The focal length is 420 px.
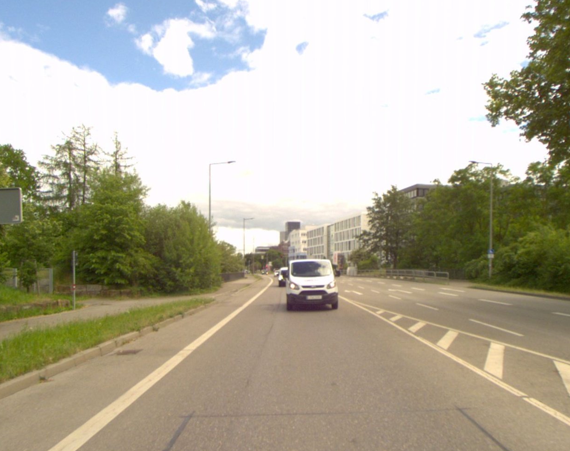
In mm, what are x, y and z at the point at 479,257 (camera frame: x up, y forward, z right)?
(-3237, 40384, 18930)

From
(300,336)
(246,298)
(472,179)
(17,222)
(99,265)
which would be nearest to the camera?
(17,222)

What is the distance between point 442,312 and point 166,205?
24901 mm

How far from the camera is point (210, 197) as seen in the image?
3514 cm

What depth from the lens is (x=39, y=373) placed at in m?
6.37

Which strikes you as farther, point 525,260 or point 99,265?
point 525,260

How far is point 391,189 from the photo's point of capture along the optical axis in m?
74.2

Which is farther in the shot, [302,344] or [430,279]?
[430,279]

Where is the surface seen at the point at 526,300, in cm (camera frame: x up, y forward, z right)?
(-361, 1964, 1153)

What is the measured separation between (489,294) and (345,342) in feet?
58.7

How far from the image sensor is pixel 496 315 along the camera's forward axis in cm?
1395

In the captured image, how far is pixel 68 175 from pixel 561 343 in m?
42.8

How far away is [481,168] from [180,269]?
98.1 ft

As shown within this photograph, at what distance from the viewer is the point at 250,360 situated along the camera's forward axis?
764 centimetres

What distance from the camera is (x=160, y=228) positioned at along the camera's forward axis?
1290 inches

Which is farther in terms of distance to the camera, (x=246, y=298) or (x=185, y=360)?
(x=246, y=298)

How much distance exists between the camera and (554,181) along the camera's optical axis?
37.2 m

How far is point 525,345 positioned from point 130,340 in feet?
28.4

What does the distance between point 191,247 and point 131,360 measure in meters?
23.2

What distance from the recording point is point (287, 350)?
8564mm

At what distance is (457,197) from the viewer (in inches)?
1656

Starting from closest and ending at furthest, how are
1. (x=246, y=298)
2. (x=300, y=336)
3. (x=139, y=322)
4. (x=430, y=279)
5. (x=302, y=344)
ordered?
1. (x=302, y=344)
2. (x=300, y=336)
3. (x=139, y=322)
4. (x=246, y=298)
5. (x=430, y=279)

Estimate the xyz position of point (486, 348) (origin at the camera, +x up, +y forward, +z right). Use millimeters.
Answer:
(-2496, 8221, 4092)
